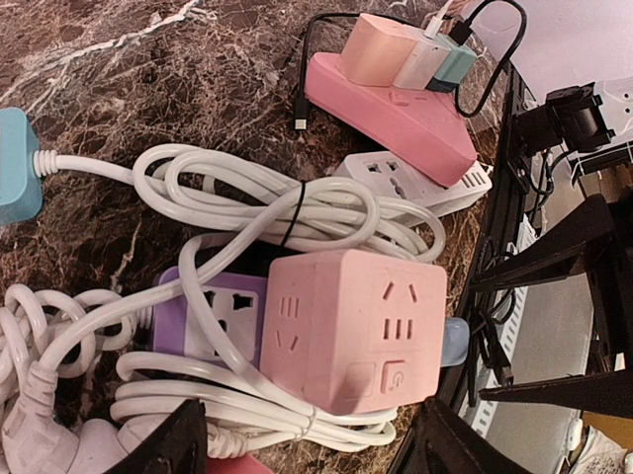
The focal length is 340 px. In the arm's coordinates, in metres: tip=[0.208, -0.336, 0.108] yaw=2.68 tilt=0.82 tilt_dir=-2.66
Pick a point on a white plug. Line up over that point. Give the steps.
White plug: at (390, 177)
Where the gripper would land: (255, 388)
Offset right in the image ~ 0.095 m
Offset up in the image ~ 0.117 m
Image right, in the arm's axes = (cos(yaw), sin(yaw)) = (cos(2.68), sin(2.68)) = (-0.895, 0.445)
Image up, in the arm's axes = (-sin(yaw), cos(yaw)) = (-0.445, -0.895)
Move = offset right * image right + offset up * image up = 0.095 * (-0.895, 0.445) + 0.117 * (-0.445, -0.895) = (-0.137, -0.062) m
New position = tip + move = (0.208, -0.336) + (-0.137, -0.062) = (0.071, -0.398) m
Length of the move = sqrt((-0.137)**2 + (-0.062)**2) = 0.150 m
Lined up already (within 0.02 m)? 0.150 >= 0.02, so no
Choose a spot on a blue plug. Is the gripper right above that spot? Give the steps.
Blue plug: at (21, 187)
Where the gripper would land: (255, 388)
Offset right in the image ~ -0.107 m
Offset up in the image ~ 0.081 m
Image right, in the arm's axes = (cos(yaw), sin(yaw)) = (cos(2.68), sin(2.68)) = (-0.895, 0.445)
Image up, in the arm's axes = (-sin(yaw), cos(yaw)) = (-0.445, -0.895)
Move = offset right * image right + offset up * image up = -0.107 * (-0.895, 0.445) + 0.081 * (-0.445, -0.895) = (0.060, -0.120) m
New position = tip + move = (0.208, -0.336) + (0.060, -0.120) = (0.268, -0.456) m
Length of the move = sqrt(0.060**2 + (-0.120)**2) = 0.134 m
Lined up (within 0.02 m)? 0.134 >= 0.02, so no
